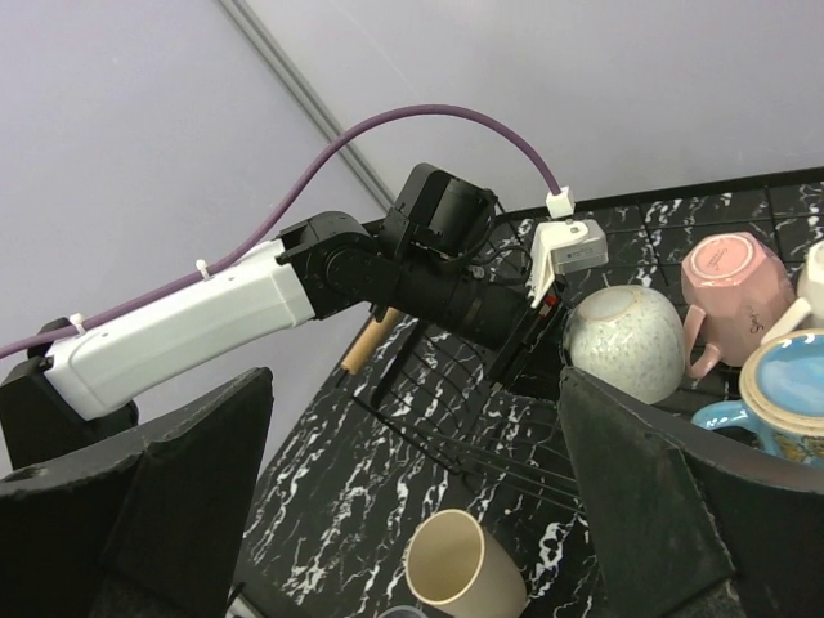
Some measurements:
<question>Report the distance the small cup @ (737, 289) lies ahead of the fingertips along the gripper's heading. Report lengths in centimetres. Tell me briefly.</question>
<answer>19.4 cm in the pointing direction.</answer>
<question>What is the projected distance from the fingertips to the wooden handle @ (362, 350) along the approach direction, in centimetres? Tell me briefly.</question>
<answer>Approximately 23.5 cm.</answer>
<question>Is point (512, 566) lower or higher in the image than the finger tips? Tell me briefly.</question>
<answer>In the image, point (512, 566) appears lower than the finger tips.</answer>
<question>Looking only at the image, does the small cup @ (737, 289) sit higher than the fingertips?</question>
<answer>Yes.</answer>
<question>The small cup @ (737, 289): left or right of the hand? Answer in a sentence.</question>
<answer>That's right.</answer>
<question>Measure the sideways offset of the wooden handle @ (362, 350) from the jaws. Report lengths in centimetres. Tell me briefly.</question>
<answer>Looks like 5.5 cm left.</answer>
